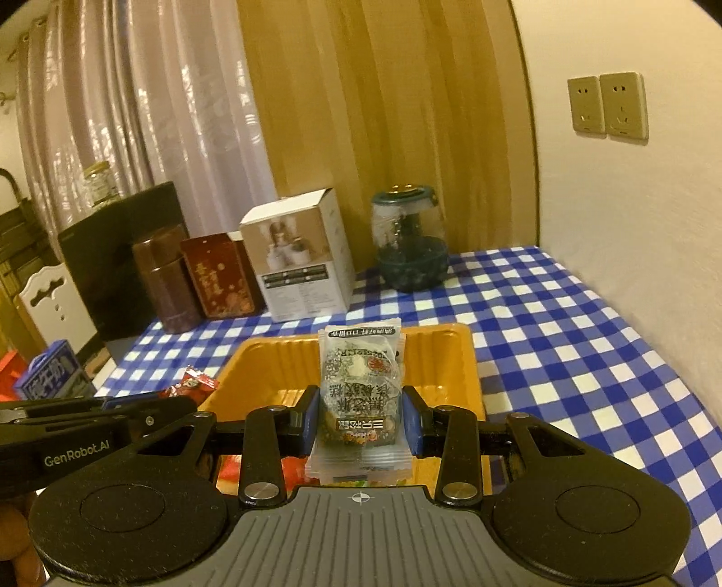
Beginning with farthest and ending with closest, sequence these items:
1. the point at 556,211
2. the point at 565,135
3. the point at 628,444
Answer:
the point at 556,211 > the point at 565,135 > the point at 628,444

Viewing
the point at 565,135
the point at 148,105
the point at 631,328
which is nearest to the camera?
the point at 631,328

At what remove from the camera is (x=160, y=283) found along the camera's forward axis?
1.798ft

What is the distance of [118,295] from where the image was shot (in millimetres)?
771

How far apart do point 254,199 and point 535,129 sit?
4.113 ft

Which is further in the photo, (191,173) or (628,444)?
(191,173)

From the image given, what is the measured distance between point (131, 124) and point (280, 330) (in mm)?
1440

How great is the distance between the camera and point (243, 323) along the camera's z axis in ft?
1.922

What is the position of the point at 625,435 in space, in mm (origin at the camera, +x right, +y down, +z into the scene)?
(257, 120, 236)

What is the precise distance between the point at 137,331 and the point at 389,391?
95.6 centimetres

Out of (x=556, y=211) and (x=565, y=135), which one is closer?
(x=565, y=135)

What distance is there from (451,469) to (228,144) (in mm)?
1586

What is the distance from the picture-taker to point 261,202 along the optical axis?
1438 millimetres

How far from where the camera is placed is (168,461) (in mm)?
60

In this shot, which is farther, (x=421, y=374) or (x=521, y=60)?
(x=521, y=60)

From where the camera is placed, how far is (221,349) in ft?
1.718

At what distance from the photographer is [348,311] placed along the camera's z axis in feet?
1.804

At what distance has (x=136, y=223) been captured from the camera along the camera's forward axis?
70.8 cm

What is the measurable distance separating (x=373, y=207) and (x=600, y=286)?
1.289 ft

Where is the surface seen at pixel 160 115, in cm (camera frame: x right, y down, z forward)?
(-93.8, -92.0, 117.9)

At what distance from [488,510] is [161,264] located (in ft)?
2.097

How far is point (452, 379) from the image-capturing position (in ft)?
1.102

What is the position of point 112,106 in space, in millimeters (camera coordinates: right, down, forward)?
(-1216, -1005, 1074)
